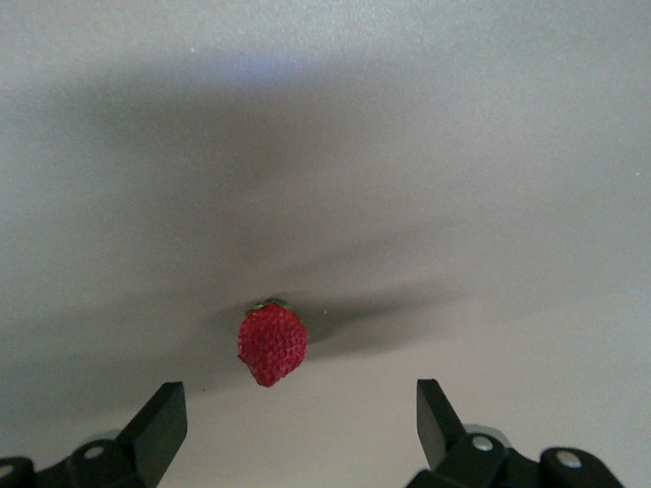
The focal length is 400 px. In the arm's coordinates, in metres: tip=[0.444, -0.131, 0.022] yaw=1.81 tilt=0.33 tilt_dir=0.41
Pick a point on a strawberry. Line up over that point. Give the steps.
Strawberry: pixel (272, 338)
Going straight down, the gripper lands at: (301, 368)
Error right in the image ≈ -0.012 m
Error up in the image ≈ 0.018 m
Image right, in the arm's axes = (cos(yaw), sin(yaw)) = (cos(1.81), sin(1.81)) = (-0.237, 0.972)
Image up, in the arm's axes = (-sin(yaw), cos(yaw)) = (-0.972, -0.237)
Move = error right · image right + error up · image up = -0.012 · (-0.237, 0.972) + 0.018 · (-0.972, -0.237) = (-0.015, -0.016) m
New position = tip + move = (0.444, -0.131) + (-0.015, -0.016) = (0.429, -0.147) m
Length of the move = √((-0.015)² + (-0.016)²) = 0.022 m
Lined up before the move (within 0.02 m)? 0.022 ≥ 0.02, so no
